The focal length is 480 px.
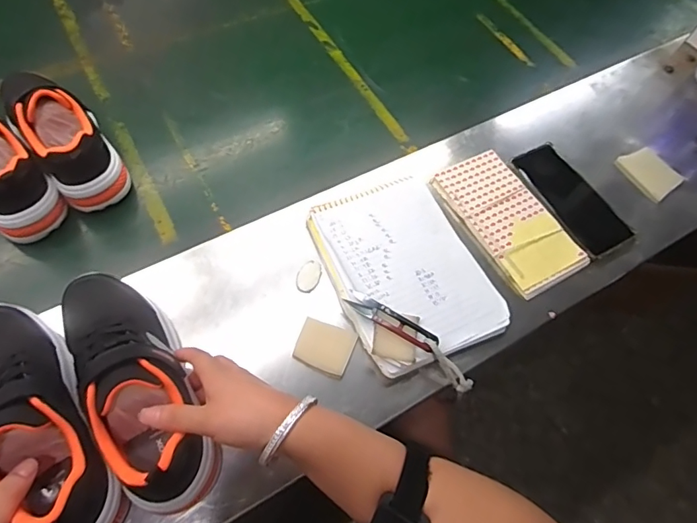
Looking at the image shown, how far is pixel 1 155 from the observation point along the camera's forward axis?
50.1cm

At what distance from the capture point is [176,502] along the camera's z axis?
36.6cm

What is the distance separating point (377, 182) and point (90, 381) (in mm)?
384

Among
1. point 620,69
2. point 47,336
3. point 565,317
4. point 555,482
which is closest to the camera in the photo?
point 47,336

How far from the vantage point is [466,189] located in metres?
0.61

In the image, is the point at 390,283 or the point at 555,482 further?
the point at 555,482

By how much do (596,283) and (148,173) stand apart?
56.3 centimetres

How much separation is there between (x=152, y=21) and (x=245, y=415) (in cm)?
67.1

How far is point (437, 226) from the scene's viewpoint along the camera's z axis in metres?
0.57

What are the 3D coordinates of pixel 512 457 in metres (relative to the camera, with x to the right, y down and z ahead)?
(0.412, 0.497, 1.251)

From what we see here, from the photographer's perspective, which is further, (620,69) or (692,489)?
(692,489)

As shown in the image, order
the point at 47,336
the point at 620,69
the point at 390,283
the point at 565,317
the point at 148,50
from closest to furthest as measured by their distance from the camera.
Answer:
the point at 47,336
the point at 390,283
the point at 148,50
the point at 620,69
the point at 565,317

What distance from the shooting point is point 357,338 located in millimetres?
496

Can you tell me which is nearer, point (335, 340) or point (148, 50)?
point (335, 340)

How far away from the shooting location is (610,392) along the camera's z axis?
53.39 inches

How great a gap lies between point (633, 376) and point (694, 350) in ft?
0.81

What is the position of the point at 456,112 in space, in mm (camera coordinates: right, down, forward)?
(157, -220, 709)

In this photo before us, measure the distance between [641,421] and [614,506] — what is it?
233 millimetres

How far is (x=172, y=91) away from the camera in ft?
2.21

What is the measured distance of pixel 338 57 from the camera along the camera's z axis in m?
0.75

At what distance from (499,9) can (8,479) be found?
94.9 cm

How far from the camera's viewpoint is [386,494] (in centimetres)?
33.9

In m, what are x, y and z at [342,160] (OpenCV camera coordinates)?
(-0.010, -0.141, 0.659)
